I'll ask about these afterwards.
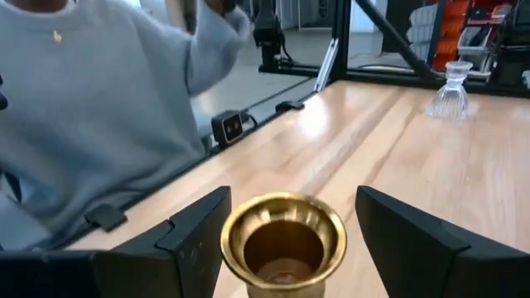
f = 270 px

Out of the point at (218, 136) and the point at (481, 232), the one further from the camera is the point at (218, 136).
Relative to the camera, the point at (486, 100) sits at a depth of 0.541 metres.
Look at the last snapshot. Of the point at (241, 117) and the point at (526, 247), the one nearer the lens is the point at (526, 247).
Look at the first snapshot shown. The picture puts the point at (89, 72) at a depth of 0.383 metres.
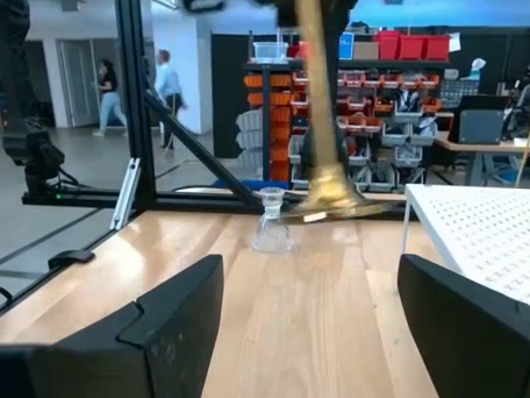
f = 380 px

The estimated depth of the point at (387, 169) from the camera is 2.329 metres.
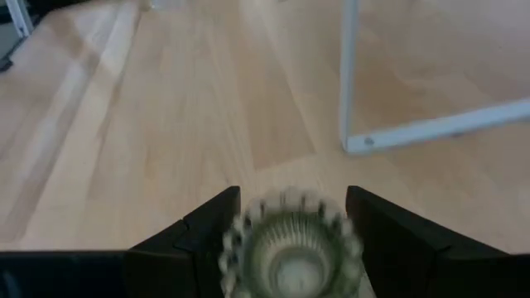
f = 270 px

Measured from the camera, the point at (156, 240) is 0.063 metres away.
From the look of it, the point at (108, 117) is 0.286 metres from the camera.
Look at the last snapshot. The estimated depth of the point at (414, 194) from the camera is 0.168 metres.
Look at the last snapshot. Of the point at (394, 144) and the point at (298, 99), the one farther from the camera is the point at (298, 99).
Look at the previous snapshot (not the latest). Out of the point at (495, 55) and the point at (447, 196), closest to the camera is the point at (447, 196).
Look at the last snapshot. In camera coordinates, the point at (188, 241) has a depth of 0.062 metres.
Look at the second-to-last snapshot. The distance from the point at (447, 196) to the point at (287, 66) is 2.354 metres.
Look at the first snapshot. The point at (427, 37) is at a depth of 2.374 metres.
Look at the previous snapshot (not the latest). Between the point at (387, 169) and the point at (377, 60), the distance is 0.654 metres.
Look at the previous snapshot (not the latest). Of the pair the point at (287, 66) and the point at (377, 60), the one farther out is the point at (287, 66).
